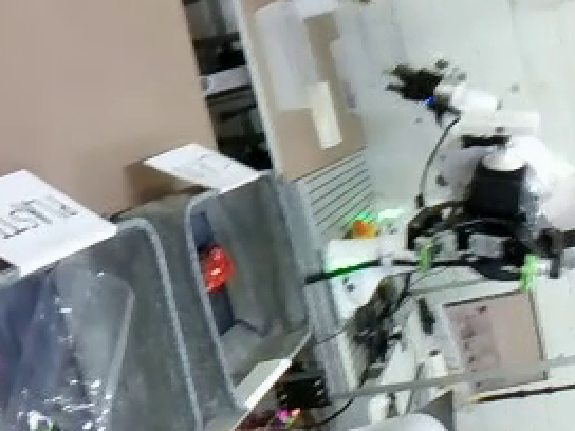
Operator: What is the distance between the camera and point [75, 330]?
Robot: 66.4 cm
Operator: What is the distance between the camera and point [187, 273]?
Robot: 71.1 cm
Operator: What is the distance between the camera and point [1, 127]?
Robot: 63.7 cm
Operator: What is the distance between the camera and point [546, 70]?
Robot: 275.2 cm
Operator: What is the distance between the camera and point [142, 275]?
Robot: 67.8 cm
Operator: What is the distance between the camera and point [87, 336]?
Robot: 67.1 cm
